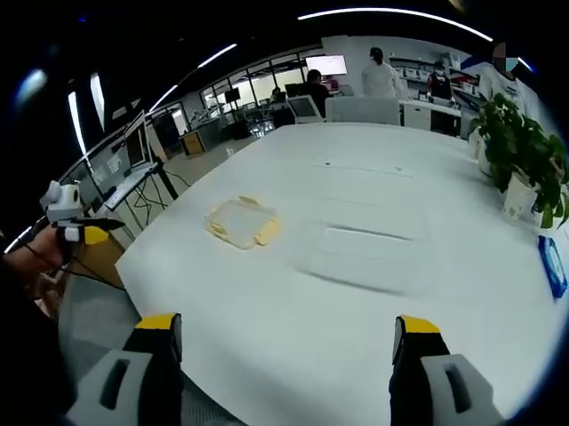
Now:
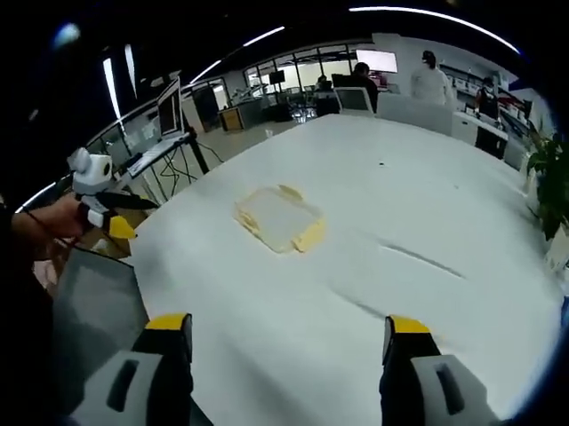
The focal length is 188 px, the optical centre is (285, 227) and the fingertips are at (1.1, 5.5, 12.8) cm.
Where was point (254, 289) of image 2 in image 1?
[229, 280]
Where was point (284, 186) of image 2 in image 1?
[243, 197]
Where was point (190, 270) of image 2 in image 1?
[175, 279]
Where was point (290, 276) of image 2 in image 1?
[255, 264]
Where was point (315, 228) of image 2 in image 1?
[271, 224]
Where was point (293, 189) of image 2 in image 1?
[250, 198]
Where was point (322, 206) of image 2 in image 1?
[277, 206]
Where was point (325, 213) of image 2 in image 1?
[280, 211]
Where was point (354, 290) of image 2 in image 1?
[310, 266]
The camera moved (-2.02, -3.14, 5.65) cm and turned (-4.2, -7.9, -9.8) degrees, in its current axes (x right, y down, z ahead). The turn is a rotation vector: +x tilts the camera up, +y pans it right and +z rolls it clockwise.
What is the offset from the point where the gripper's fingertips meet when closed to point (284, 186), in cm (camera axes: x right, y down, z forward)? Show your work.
Match in image 1: (243, 197)
Lens distortion: small
Corrected for the turn = (243, 197) rotated by (4.2, 7.9, 9.8) degrees = (276, 179)
Parallax in x = 276 - 284 = -8 px, too small to triangulate
Depth by eye ≈ 35.6 cm
Right of the camera = (x - centre x) × depth / focal length = (284 - 285) × 35.6 / 188 = -0.2 cm
Down from the camera = (y - centre y) × depth / focal length = (186 - 227) × 35.6 / 188 = -7.8 cm
Offset = (right, down, depth) - fingertips = (-0.2, -7.8, 35.6) - (1.1, 5.5, 12.8) = (-1.3, -13.3, 22.8) cm
Would closing now pinch that exact spot? no
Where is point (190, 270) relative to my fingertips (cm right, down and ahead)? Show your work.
Match in image 1: (175, 279)
Lens distortion: large, but it mostly cancels out here
Corrected for the turn = (175, 279) rotated by (4.2, 7.9, 9.8) degrees = (203, 246)
Parallax in y = 246 - 270 = -24 px
Pixels from centre = 246 - 227 = 19 px
Depth = (focal length × move down - pixels from centre × move ahead) / parallax = (188 × (-3.14) - 19 × 5.65) / (-24) = (-590.32 - 107.35) / (-24) = -697.67 / (-24) = 29.1 cm
Right of the camera ≈ -16.5 cm
Down from the camera ≈ 7.5 cm
Offset = (right, down, depth) - fingertips = (-16.5, 7.5, 29.1) - (1.1, 5.5, 12.8) = (-17.6, 2.0, 16.3) cm
Would closing now pinch that exact spot? no
